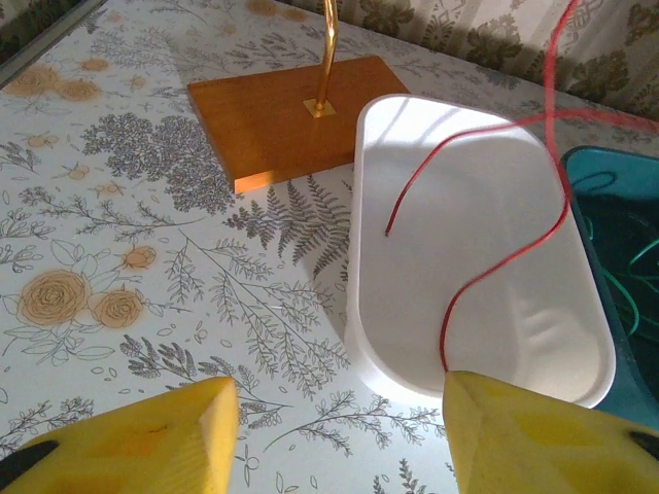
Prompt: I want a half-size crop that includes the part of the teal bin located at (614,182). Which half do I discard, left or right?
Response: left

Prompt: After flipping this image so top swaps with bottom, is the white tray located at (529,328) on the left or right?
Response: right

